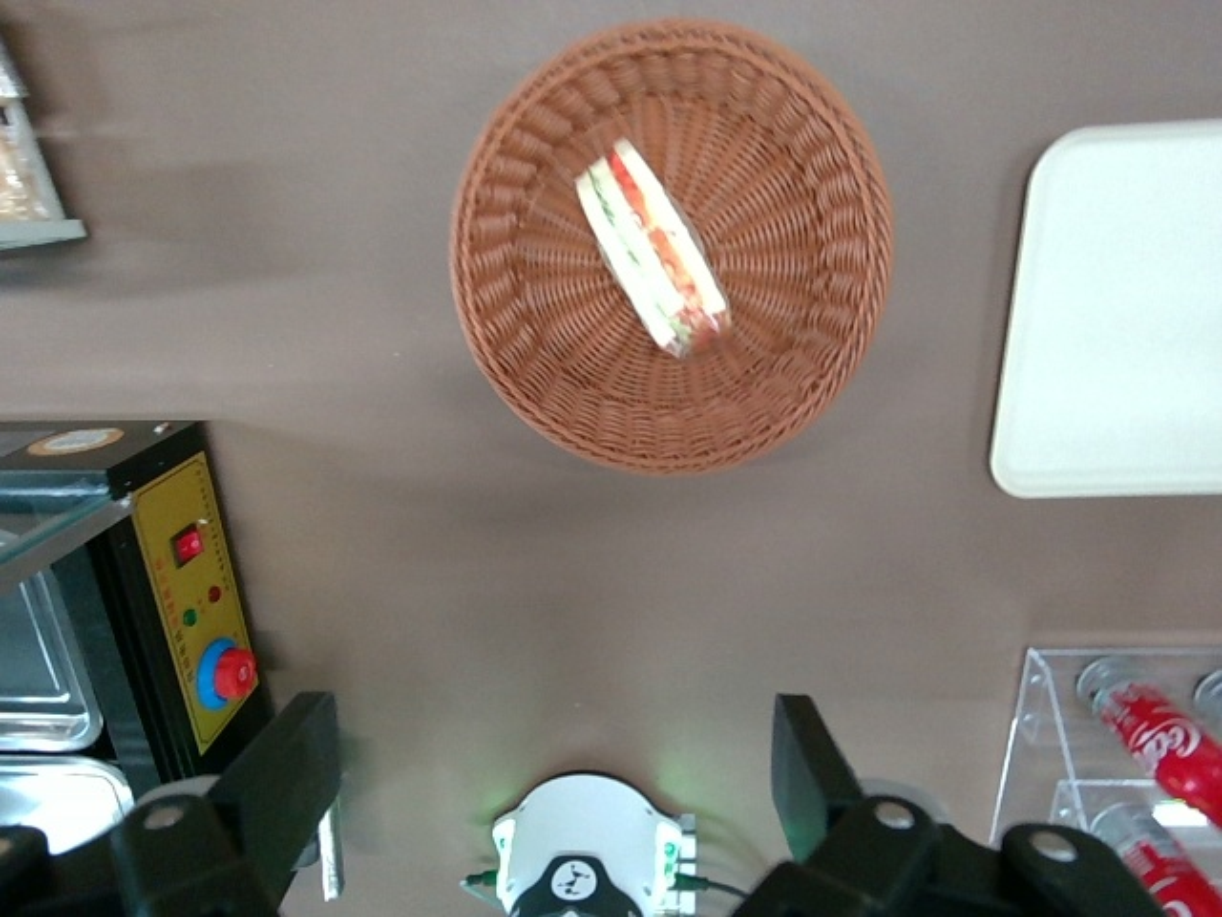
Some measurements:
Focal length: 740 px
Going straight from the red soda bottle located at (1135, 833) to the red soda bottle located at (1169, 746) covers 13.0 cm.
